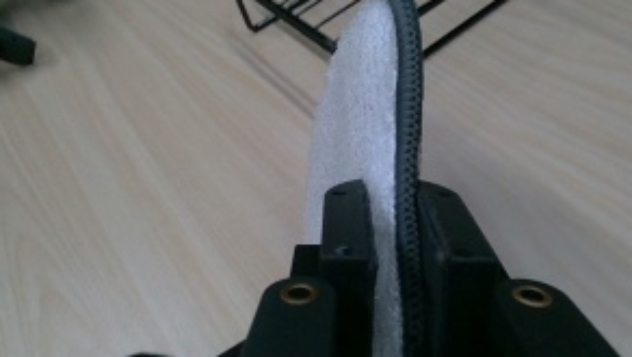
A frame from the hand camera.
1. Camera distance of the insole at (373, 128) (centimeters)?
~12.0 cm
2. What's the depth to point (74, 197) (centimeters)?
~26.9 cm
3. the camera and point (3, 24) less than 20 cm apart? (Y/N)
N
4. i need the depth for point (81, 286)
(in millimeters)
~233 mm
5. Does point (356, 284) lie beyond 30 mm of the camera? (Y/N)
Y
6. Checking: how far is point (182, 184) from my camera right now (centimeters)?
~25.8 cm
